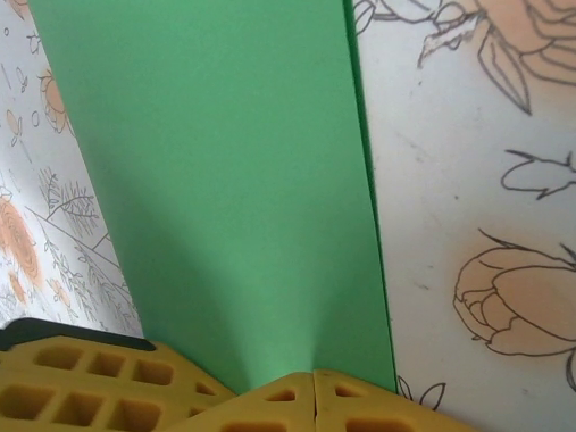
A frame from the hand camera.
From the viewpoint of this photo, the spot at pixel (174, 418) is 10.5 centimetres away.
The estimated depth of the spot at pixel (315, 320) from the camera is 8.6 centimetres.
The scene depth at the spot at pixel (523, 429) is 6.1 centimetres.
